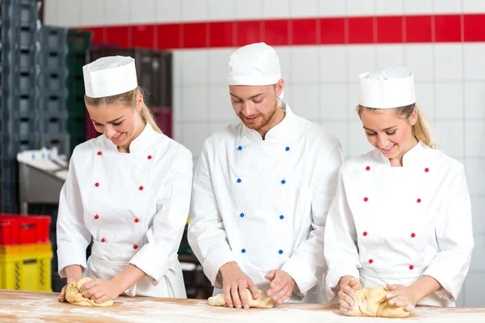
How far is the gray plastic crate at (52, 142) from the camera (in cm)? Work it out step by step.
Endpoints: (40, 144), (70, 144)
Actual span ≈ 20.0 cm
Apparent span = 70 - 40 = 30 px
Focal length ≈ 680 px
Distance = focal length * actual span / apparent span = 680 * 20.0 / 30 = 453.3 cm
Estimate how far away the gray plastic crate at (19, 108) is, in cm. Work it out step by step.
Endpoints: (2, 108), (37, 107)
Actual span ≈ 23.4 cm
Apparent span = sqrt((37 - 2)^2 + (108 - 107)^2) = 35 px
Distance = focal length * actual span / apparent span = 680 * 23.4 / 35 = 454.6 cm
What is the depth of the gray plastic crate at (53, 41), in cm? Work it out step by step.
Endpoints: (48, 25), (48, 53)
Actual span ≈ 19.2 cm
Apparent span = 53 - 25 = 28 px
Distance = focal length * actual span / apparent span = 680 * 19.2 / 28 = 466.3 cm
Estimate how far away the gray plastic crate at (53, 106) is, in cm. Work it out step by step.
Endpoints: (39, 106), (66, 106)
Actual span ≈ 18.3 cm
Apparent span = 66 - 39 = 27 px
Distance = focal length * actual span / apparent span = 680 * 18.3 / 27 = 460.9 cm
